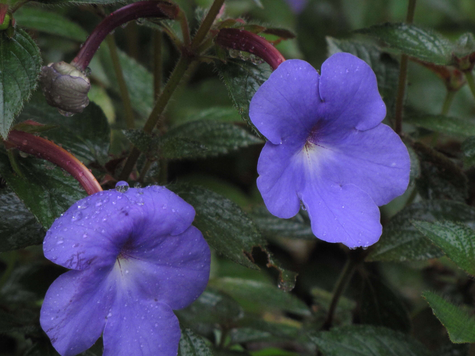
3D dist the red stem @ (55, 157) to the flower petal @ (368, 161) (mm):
83
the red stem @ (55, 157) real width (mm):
5
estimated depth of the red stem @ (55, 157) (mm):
212
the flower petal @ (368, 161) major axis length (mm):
26
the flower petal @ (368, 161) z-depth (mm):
219
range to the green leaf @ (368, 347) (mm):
256
